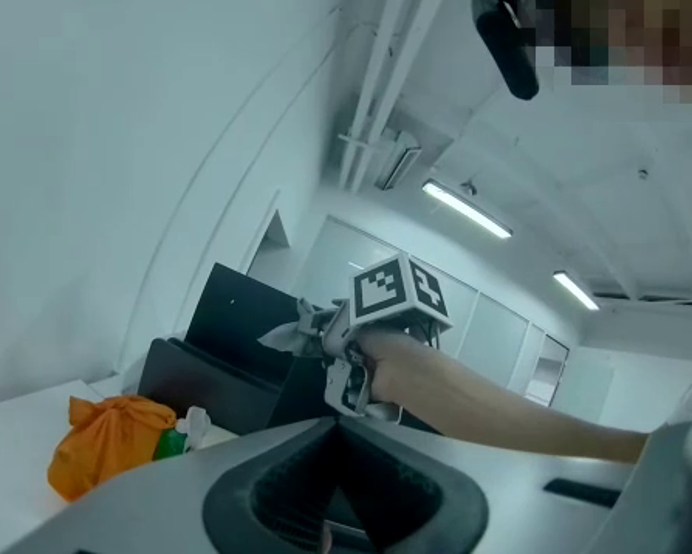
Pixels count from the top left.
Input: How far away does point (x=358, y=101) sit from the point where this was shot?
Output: approx. 2.36 meters
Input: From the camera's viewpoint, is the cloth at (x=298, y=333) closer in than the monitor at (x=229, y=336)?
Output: yes
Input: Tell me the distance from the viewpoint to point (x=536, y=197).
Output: approx. 2.60 meters
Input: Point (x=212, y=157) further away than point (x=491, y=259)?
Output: no
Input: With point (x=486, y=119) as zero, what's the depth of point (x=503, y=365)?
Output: approx. 1.07 meters
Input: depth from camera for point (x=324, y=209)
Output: approx. 3.01 meters
